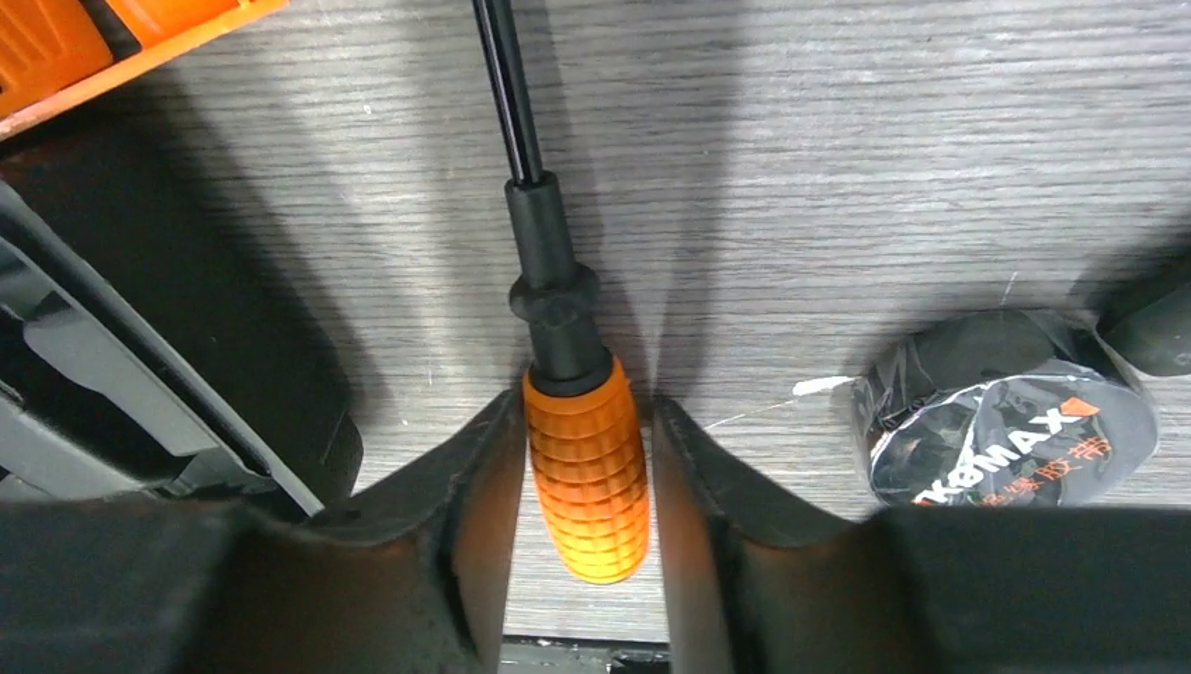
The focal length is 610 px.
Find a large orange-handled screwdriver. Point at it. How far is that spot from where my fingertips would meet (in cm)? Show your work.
Where the fingertips would meet: pixel (586, 408), depth: about 14.9 cm
Large orange-handled screwdriver: pixel (584, 428), depth: about 12.9 cm
Forward = object depth - fingertip depth = 12.9 - 14.9 = -2.0 cm
Right of the fingertips: about 0.0 cm
Down from the fingertips: about 0.2 cm
Distance = sqrt(forward^2 + right^2 + down^2) = sqrt((-2.0)^2 + 0.0^2 + 0.2^2) = 2.0 cm
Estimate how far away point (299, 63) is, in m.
0.100
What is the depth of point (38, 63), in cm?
8.3
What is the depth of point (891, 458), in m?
0.129
